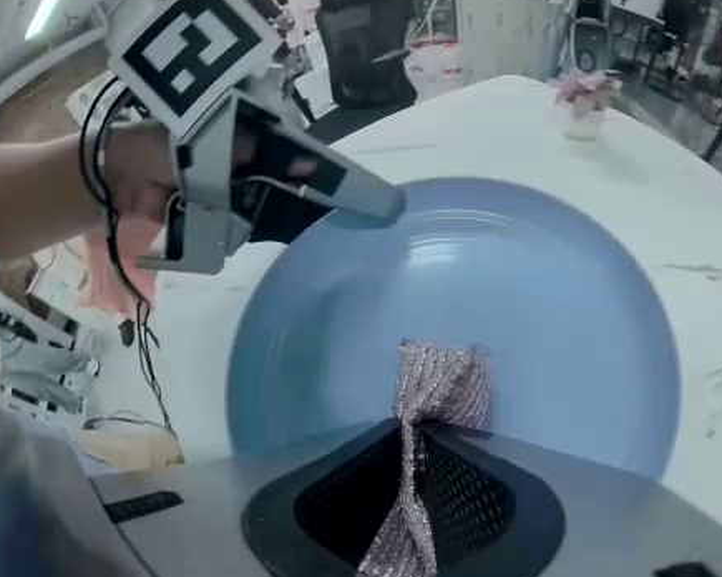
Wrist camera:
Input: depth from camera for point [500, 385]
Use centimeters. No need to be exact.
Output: 12cm.
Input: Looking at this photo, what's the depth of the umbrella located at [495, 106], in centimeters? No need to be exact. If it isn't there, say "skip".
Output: skip
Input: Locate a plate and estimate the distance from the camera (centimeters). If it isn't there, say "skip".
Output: [545, 292], 14cm
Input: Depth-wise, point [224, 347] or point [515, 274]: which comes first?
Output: That would be point [515, 274].
